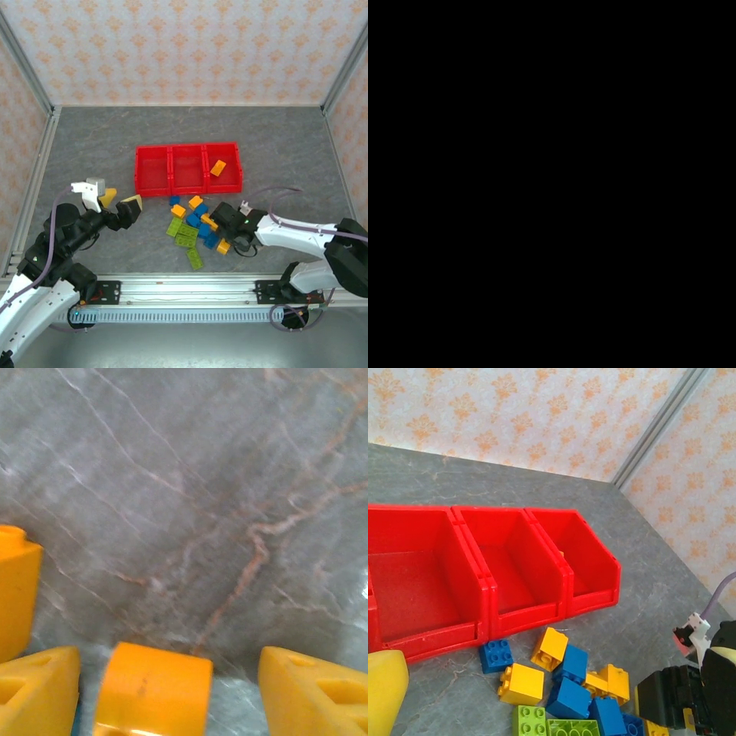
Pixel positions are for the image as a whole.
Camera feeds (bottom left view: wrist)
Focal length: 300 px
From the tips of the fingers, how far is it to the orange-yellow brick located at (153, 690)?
around 0.011 meters
